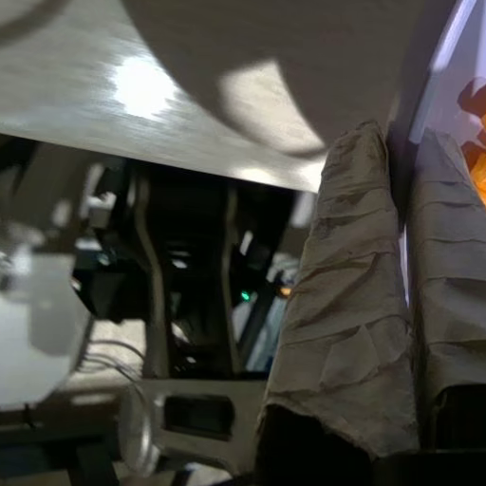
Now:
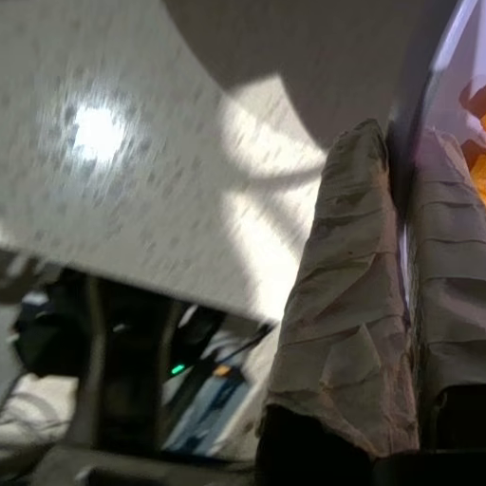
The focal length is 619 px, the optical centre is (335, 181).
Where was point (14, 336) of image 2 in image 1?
[76, 284]
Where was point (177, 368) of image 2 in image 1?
[244, 296]
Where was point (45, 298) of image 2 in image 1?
[98, 244]
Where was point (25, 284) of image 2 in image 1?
[73, 231]
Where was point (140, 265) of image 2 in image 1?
[4, 115]
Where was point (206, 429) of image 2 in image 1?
hidden
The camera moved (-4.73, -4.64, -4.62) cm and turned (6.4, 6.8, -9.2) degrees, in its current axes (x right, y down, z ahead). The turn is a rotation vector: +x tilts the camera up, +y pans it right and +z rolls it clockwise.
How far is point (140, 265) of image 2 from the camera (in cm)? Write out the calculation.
Same point in image 1: (4, 115)
Lens distortion: small
Without the rotation = (4, 115) rotated by (-6.4, -6.8, 9.2) degrees = (-82, 121)
Parallax in x = -82 - 140 = -222 px
Pixels from centre = -82 - 335 = -417 px
Depth = (focal length * move right - pixels from centre * move ahead) / parallax = (619 * (-4.73) - (-417) * (-4.62)) / (-222) = (-2927.87 - 1926.54) / (-222) = -4854.41 / (-222) = 21.9 cm
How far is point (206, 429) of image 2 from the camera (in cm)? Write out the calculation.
Same point in image 1: hidden, so can't triangulate
Estimated depth ≈ 102.3 cm
